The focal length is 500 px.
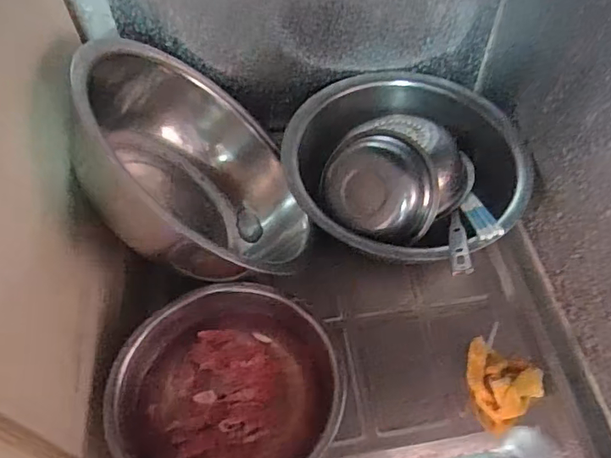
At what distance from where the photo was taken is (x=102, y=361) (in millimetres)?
582

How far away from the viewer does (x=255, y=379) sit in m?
0.588

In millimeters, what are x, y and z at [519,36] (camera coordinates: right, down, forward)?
(305, -273, 698)

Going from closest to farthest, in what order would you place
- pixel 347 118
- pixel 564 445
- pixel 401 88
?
pixel 564 445 < pixel 401 88 < pixel 347 118

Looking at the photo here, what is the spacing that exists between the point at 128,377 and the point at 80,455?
86 millimetres

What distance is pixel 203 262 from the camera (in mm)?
620

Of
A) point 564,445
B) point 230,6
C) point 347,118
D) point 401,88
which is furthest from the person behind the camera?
point 347,118

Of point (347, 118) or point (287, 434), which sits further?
point (347, 118)

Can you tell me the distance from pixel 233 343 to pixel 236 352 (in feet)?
0.045

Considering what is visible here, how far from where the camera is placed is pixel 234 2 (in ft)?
2.238

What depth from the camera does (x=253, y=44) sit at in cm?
73.3

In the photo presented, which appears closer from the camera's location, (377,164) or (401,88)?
(377,164)

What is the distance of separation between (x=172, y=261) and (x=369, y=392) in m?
0.280

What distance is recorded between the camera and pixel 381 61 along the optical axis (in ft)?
2.549

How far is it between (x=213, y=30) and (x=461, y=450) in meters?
0.627

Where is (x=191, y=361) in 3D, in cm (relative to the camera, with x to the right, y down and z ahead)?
(-13.0, 15.7, 60.4)

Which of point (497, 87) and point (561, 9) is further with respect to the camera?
point (497, 87)

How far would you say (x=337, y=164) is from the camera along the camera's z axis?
2.165 ft

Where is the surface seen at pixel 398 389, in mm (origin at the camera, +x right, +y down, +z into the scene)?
(115, 196, 600)

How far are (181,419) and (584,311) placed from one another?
499 millimetres

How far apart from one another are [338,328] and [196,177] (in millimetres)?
310

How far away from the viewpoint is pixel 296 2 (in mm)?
689

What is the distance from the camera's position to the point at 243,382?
0.586 m
